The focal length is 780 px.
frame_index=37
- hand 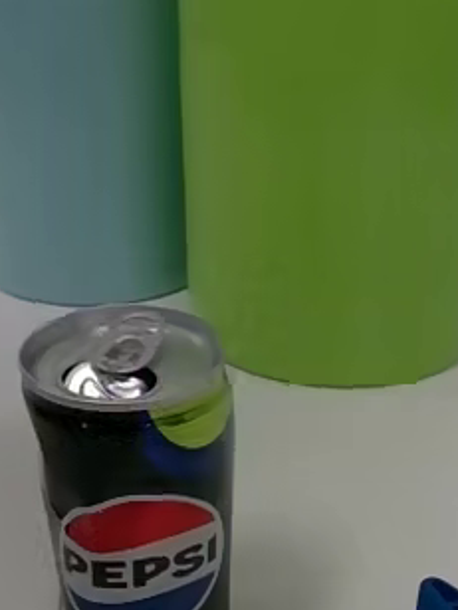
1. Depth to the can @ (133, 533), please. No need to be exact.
Roughly 18 cm
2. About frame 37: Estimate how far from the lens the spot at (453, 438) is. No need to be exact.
Roughly 34 cm
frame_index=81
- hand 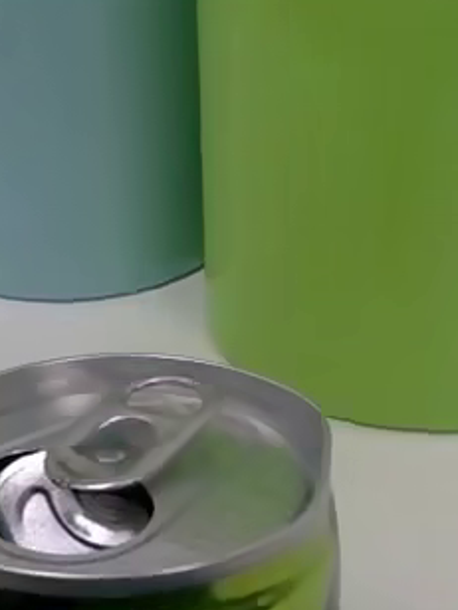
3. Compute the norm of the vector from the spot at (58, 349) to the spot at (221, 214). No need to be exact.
Roughly 9 cm
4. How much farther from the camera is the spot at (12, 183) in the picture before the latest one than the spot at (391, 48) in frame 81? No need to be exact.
23 cm
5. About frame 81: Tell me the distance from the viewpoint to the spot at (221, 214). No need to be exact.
Roughly 27 cm
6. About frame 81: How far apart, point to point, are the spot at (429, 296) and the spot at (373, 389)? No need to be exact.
Roughly 4 cm
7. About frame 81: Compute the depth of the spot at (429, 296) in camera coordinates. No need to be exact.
Roughly 24 cm
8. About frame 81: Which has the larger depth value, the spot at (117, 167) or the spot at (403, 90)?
The spot at (117, 167)
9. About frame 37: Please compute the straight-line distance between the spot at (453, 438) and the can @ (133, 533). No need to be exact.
Roughly 20 cm
